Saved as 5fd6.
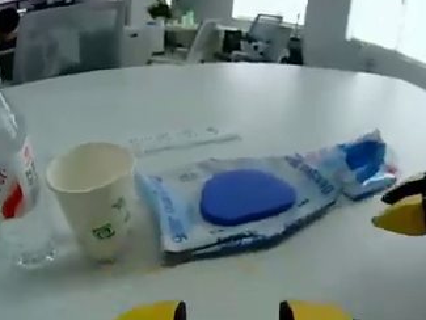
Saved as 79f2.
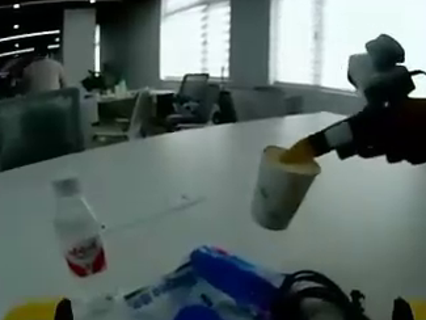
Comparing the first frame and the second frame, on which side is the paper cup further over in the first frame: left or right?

Left.

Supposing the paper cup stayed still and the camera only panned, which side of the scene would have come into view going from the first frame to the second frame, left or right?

Left.

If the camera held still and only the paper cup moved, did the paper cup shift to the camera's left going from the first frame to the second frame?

No.

